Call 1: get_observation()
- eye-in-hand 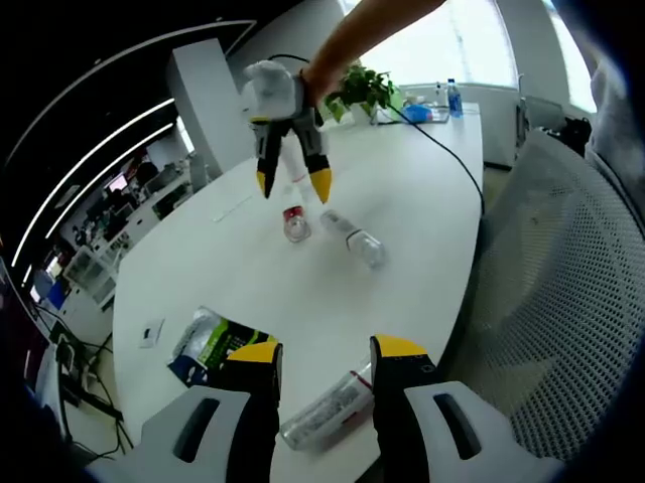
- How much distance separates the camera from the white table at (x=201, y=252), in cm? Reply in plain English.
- Somewhere near 42.1 cm.
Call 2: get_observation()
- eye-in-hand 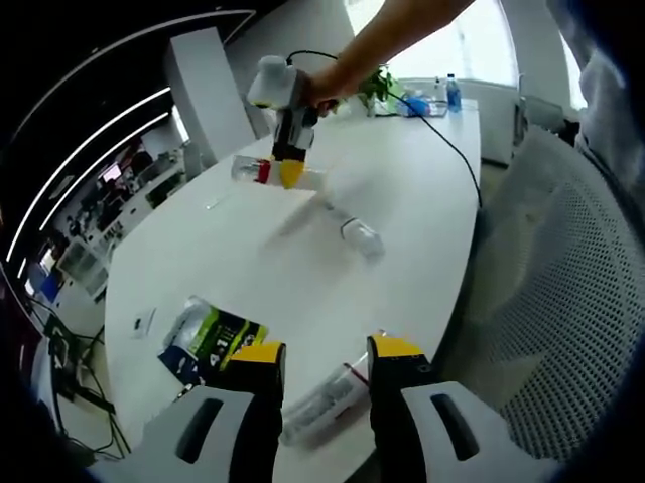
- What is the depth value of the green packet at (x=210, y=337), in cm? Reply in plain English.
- Around 20.9 cm.
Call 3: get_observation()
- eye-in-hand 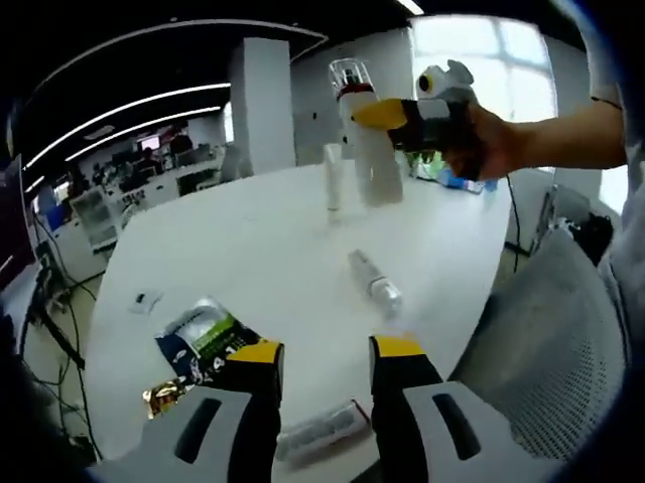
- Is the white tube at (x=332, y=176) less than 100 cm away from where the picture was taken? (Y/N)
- Y
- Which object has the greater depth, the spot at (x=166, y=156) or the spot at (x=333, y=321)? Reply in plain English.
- The spot at (x=166, y=156) is further.
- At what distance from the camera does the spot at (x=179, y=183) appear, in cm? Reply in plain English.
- Around 189.7 cm.
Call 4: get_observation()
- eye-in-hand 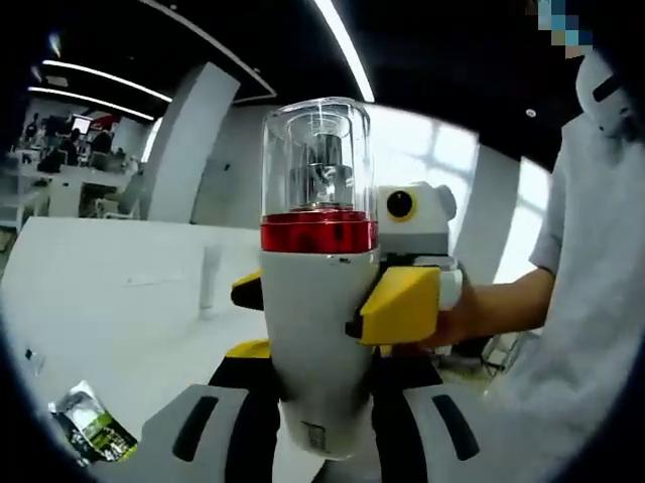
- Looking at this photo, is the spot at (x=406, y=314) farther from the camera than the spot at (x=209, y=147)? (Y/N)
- N
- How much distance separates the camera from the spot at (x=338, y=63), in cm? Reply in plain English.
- Somewhere near 200.7 cm.
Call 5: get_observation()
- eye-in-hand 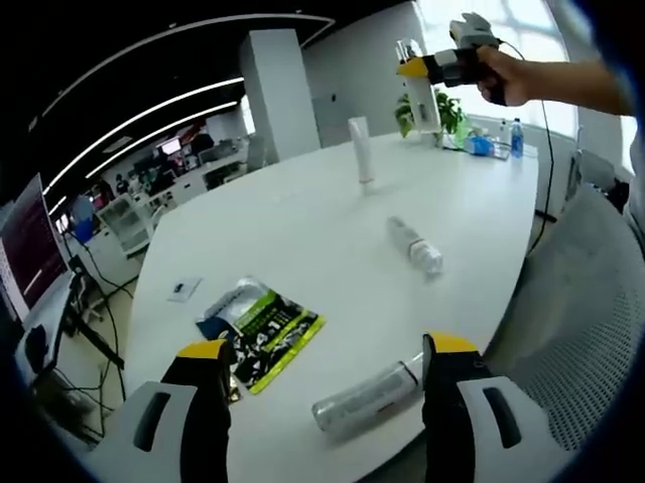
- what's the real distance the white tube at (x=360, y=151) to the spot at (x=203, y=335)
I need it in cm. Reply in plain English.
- The distance is about 45.7 cm.
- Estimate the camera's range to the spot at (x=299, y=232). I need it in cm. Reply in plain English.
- It's 40.6 cm away.
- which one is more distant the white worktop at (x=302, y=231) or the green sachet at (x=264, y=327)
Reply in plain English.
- Probably the white worktop.
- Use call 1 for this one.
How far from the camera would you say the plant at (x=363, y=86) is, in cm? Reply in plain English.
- 82.1 cm, roughly.
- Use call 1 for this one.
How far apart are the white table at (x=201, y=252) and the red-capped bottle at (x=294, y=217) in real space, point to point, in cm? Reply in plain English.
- ~25.2 cm
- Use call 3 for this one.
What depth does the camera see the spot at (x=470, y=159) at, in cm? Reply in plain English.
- It's 20.4 cm away.
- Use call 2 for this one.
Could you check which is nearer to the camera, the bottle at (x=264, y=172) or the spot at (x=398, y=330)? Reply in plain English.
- It looks like the spot at (x=398, y=330) is nearer.
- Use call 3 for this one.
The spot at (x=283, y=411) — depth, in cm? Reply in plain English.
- I'd say 15.1 cm.
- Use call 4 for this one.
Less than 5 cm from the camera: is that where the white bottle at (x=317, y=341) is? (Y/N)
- N
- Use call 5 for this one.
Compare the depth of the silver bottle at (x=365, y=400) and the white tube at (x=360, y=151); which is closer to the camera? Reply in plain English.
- the silver bottle
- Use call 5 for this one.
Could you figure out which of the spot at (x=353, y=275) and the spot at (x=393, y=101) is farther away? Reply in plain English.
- The farther one is the spot at (x=393, y=101).
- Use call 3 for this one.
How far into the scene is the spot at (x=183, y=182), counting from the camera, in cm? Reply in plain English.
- The camera is 197.6 cm from the spot at (x=183, y=182).
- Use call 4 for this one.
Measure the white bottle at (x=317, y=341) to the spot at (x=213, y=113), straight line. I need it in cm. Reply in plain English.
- Roughly 326.2 cm in a straight line.
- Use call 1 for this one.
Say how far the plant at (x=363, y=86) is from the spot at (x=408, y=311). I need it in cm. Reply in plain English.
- About 103.6 cm.
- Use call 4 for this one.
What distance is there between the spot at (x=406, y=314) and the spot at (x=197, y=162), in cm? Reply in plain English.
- About 316.5 cm, straight-line.
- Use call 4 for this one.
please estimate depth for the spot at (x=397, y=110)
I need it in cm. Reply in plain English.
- It's about 230.2 cm away.
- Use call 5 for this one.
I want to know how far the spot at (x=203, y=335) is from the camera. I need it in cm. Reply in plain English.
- The depth is 23.0 cm.
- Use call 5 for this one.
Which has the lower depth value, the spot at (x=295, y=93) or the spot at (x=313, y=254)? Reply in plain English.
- The spot at (x=313, y=254) sits closer.
